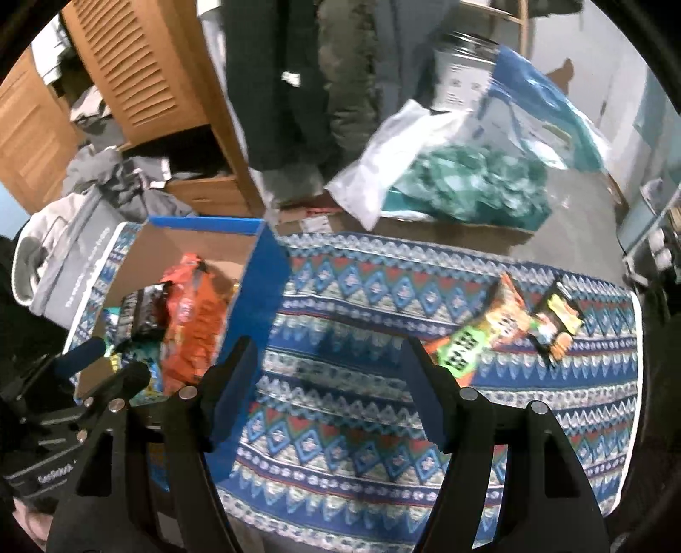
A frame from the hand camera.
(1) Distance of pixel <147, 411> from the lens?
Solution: 6.5 cm
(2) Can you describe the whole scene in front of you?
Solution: I see a table or similar surface covered with a blue patterned cloth, with snack packets lying on the right and a blue-edged box holding more packets on the left. Behind it are hanging dark clothes, plastic bags and a wooden louvred door, with a pile of grey fabric to the left. Black gripper arms reach in from the bottom of the view.
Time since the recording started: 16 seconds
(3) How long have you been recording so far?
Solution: I have been recording for 16 seconds.
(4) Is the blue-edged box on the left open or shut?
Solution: Open
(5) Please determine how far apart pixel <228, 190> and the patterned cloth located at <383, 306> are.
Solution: 69.2 cm
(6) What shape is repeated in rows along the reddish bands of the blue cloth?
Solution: Diamonds
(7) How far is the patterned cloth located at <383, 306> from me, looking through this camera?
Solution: 32.2 cm
